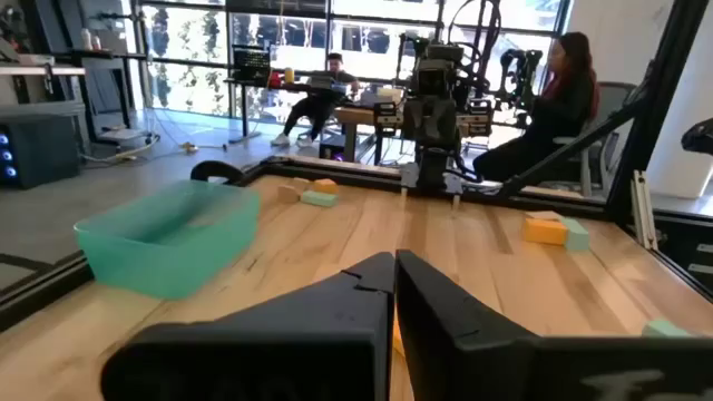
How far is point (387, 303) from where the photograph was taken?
72mm

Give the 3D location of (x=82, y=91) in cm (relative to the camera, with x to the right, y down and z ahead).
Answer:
(-254.2, -103.1, 327.3)

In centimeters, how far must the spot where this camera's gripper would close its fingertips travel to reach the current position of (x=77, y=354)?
32.7

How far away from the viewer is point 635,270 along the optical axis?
0.524 m

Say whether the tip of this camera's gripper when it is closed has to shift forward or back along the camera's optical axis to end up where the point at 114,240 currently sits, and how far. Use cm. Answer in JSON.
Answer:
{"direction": "forward", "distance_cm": 23.6}

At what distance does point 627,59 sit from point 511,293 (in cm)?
399.7

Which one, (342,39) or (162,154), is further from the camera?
(342,39)

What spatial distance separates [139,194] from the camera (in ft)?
9.051

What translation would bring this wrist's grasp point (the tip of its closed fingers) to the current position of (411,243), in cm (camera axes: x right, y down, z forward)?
(6.7, 4.0, 43.4)

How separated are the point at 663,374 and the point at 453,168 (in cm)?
77.9

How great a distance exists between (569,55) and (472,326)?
236.0 cm

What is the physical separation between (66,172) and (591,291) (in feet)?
12.015

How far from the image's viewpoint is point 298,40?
13.684ft

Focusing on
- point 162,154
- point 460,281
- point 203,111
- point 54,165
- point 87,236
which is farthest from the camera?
point 203,111

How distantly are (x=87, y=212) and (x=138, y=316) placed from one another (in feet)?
8.582

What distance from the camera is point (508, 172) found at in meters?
2.048

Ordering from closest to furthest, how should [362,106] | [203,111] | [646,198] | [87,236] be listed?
[87,236], [646,198], [362,106], [203,111]

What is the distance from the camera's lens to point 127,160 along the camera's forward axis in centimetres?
345.7

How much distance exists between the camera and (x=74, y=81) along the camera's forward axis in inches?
125.04

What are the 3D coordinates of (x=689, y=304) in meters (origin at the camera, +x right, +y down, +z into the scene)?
(0.414, 0.126, 0.449)

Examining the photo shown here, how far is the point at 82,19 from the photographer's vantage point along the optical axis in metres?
3.361

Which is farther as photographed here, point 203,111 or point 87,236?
point 203,111

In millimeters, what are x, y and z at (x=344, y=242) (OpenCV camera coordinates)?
(-22, 55, 529)

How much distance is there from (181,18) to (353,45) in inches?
80.65

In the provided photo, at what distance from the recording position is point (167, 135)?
418.1cm

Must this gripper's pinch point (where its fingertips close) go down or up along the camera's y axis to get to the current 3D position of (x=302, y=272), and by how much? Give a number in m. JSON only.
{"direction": "down", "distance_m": 0.065}
